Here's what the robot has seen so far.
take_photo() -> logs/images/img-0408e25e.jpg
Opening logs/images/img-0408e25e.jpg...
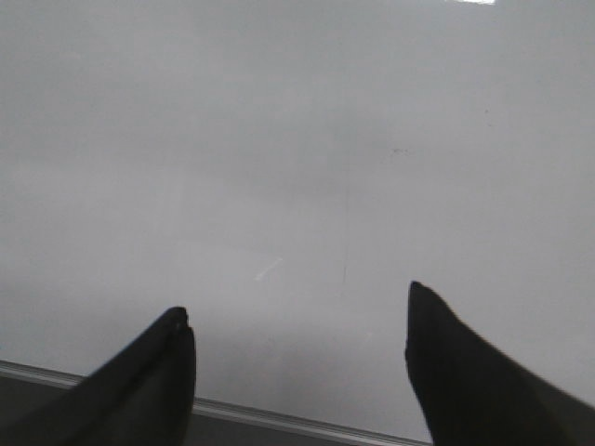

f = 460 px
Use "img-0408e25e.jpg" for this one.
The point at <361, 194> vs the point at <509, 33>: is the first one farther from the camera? yes
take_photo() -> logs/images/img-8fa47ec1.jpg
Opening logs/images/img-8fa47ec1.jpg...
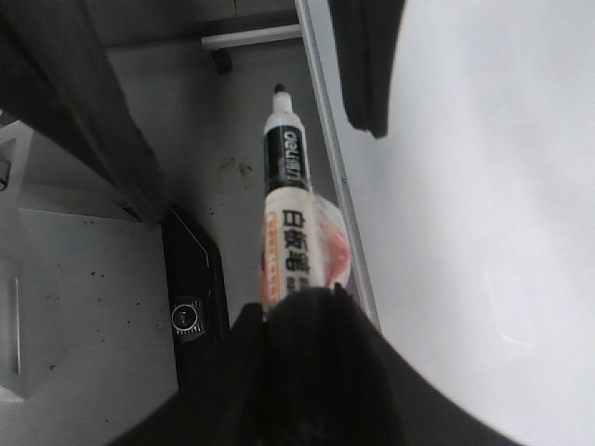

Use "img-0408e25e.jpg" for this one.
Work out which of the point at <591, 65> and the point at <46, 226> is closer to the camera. point at <591, 65>
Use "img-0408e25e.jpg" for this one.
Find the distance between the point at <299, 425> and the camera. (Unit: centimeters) 39.5
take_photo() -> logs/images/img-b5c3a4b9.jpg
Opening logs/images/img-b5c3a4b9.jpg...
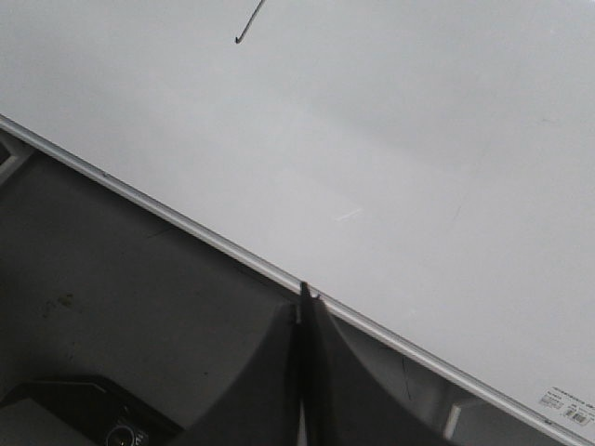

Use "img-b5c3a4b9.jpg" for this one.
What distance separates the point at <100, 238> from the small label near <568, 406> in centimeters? 113.3
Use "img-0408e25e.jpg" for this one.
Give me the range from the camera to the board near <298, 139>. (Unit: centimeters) 29.4
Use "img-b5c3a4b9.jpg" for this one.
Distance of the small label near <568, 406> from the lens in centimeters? 42.1
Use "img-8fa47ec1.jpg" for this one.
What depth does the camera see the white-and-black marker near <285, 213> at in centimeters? 13.8
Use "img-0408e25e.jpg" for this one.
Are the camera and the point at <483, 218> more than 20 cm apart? yes
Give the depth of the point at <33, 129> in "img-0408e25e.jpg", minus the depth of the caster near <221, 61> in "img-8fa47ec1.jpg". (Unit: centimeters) -92.1
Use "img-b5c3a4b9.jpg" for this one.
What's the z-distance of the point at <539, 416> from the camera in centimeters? 44.1
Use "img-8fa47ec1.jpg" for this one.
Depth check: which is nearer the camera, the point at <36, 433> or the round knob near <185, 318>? point at <36, 433>
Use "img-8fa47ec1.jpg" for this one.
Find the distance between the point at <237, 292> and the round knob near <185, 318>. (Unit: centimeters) 22.5
